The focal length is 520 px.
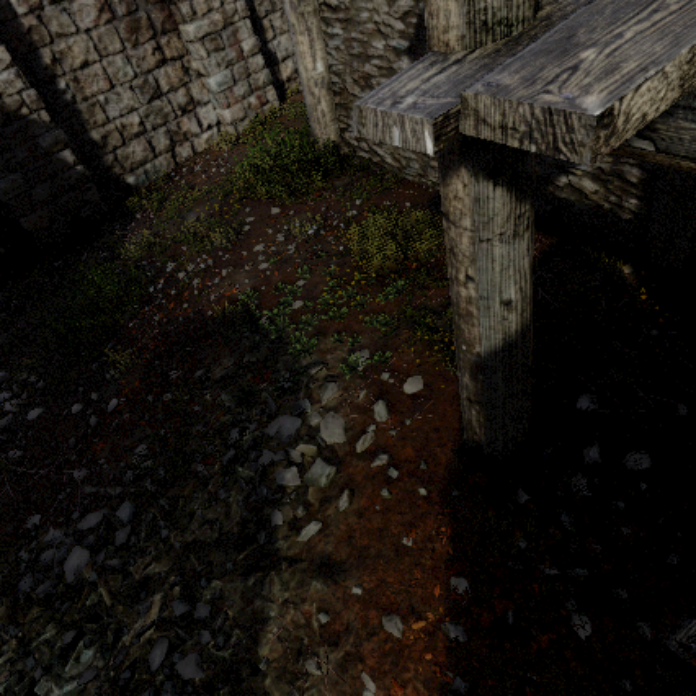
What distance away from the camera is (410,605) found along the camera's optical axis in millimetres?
3221

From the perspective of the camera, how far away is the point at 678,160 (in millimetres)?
1444

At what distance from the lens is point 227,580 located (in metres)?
3.65

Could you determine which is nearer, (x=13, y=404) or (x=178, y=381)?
(x=178, y=381)

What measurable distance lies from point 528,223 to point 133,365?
4.60 meters

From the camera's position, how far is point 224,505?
407cm

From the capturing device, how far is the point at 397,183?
22.2ft

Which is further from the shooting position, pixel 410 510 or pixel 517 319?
pixel 410 510

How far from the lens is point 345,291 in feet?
17.8

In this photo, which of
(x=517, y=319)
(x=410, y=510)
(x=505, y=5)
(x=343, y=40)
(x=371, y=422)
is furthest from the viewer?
(x=343, y=40)

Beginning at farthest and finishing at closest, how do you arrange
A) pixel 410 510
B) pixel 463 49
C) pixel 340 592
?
pixel 410 510, pixel 340 592, pixel 463 49

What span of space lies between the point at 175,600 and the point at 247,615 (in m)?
0.52

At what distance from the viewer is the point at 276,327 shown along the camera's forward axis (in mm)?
5373

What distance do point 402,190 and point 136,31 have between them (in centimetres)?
593

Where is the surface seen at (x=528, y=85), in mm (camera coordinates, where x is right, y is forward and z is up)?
(486, 1347, 710)

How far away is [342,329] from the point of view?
506 cm

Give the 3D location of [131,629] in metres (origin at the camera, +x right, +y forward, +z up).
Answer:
(-1.41, 3.60, -1.79)

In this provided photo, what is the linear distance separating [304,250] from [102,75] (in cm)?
549

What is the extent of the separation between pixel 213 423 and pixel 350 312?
65.3 inches

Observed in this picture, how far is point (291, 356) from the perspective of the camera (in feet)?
16.4

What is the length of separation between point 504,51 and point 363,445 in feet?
9.71

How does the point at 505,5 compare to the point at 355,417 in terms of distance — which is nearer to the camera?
the point at 505,5

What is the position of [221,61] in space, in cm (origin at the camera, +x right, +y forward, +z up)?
(-244, 931, 551)
